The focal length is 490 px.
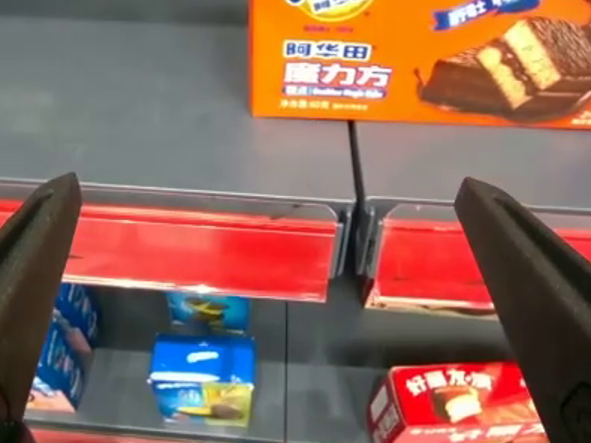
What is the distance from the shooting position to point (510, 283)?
10.6 centimetres

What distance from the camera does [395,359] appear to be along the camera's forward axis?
66.8 cm

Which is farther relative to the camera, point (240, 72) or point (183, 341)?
point (183, 341)

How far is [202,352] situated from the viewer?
0.499 m

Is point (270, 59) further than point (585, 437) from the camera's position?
Yes

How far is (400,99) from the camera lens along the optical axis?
26.3 cm

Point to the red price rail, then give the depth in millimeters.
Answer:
(208,243), 232 millimeters

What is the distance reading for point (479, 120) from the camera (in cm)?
27.6

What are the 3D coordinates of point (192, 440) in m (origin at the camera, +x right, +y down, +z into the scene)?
(-0.125, 0.261, 0.580)

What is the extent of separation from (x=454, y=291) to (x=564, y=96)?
0.115 metres

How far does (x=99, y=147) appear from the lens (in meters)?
0.239

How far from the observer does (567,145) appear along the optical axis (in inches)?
10.87

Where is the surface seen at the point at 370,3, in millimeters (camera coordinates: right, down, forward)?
(33, -98, 221)

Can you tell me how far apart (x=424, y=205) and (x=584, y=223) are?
0.248 ft

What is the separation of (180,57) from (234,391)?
34.9cm

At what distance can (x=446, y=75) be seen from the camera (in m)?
0.253

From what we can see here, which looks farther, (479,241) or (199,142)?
(199,142)

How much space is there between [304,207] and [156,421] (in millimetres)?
453
